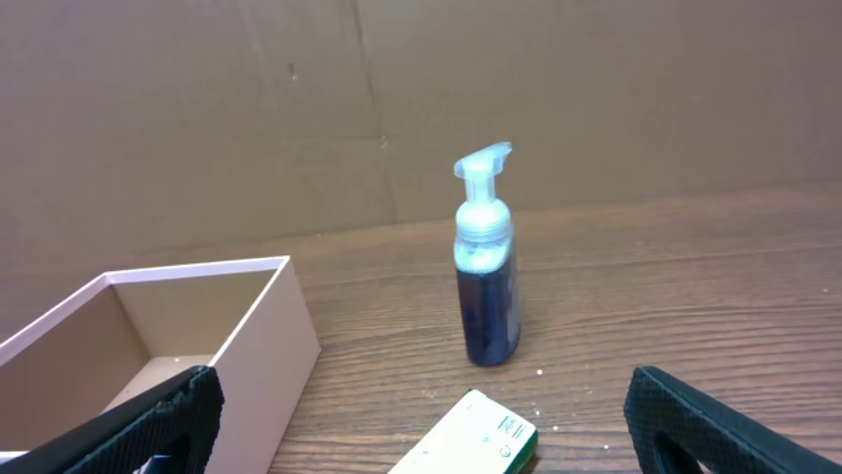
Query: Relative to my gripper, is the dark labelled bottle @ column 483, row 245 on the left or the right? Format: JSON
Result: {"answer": "right"}
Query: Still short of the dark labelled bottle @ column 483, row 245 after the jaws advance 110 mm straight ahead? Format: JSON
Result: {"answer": true}
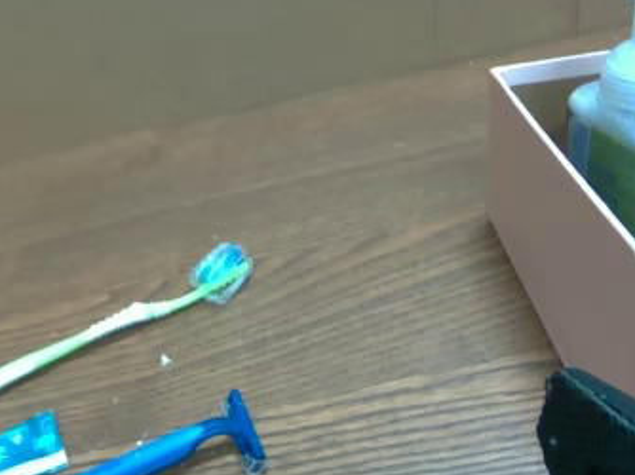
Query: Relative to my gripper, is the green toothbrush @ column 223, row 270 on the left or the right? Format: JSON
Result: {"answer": "left"}
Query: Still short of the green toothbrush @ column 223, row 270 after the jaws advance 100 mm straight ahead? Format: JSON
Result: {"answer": true}
